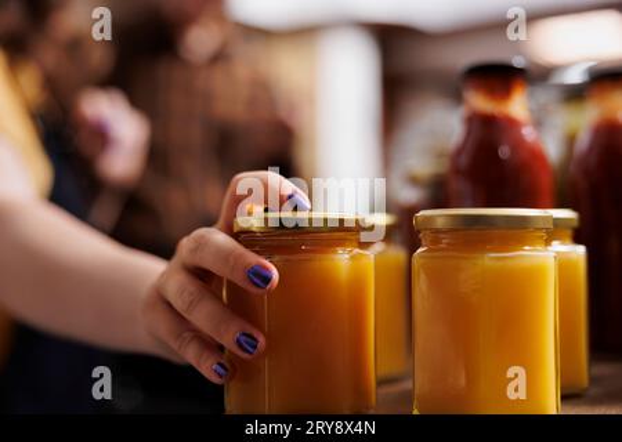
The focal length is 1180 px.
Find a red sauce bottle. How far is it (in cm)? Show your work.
Position in the image: (498, 145)
Edge pixels: (491, 64), (503, 206)
Apparent size = √((503 − 491)² + (206 − 64)²) = 143 px
Physical size ≈ 9.1 cm
Distance = focal length × physical size / apparent size = 1180 × 9.1 / 143 = 75.1 cm
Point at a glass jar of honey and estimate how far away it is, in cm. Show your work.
Position in the image: (484, 312)
Edge pixels: (481, 209), (487, 412)
Apparent size = √((487 − 481)² + (412 − 209)²) = 203 px
Physical size ≈ 9.8 cm
Distance = focal length × physical size / apparent size = 1180 × 9.8 / 203 = 57.0 cm
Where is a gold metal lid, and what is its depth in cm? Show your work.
Position in the image: (483, 218)
Edge pixels: (413, 218), (552, 218)
Apparent size = 552 − 413 = 139 px
Physical size ≈ 6.6 cm
Distance = focal length × physical size / apparent size = 1180 × 6.6 / 139 = 56.0 cm
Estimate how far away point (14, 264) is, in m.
0.973
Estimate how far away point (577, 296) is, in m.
0.683
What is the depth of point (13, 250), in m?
0.965
